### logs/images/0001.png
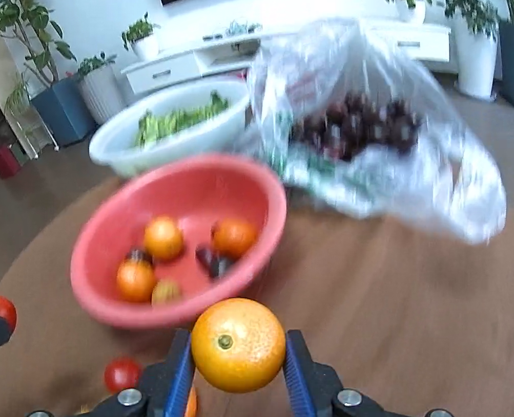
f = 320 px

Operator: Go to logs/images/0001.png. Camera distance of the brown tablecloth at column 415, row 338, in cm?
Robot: 19.2
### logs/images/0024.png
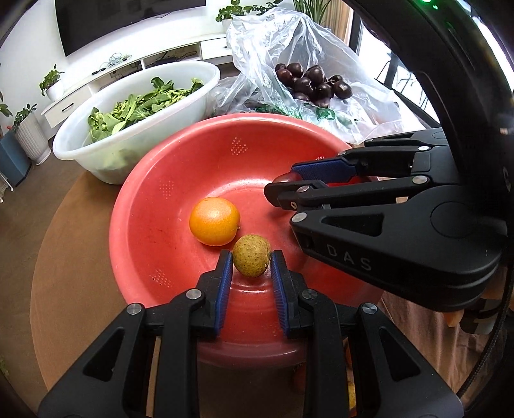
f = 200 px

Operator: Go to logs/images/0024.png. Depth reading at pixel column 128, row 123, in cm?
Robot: 18.0
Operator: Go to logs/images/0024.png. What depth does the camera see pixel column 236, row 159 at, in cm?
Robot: 19.0
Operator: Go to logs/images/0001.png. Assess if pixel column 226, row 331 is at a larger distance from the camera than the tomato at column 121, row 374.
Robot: No
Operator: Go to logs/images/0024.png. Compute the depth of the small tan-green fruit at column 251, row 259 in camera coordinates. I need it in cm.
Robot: 11.1
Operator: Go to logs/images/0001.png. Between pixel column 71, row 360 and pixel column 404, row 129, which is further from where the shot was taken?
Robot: pixel column 404, row 129
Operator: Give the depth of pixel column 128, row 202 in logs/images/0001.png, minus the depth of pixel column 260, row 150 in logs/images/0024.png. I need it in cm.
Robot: 12.7
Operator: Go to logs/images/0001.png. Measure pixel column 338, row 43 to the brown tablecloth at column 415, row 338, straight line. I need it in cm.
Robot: 30.2
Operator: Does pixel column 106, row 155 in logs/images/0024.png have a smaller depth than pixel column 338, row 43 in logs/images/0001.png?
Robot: Yes
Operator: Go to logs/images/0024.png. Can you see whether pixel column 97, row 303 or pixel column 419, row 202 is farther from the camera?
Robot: pixel column 97, row 303
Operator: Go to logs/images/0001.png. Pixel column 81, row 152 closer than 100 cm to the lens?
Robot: No
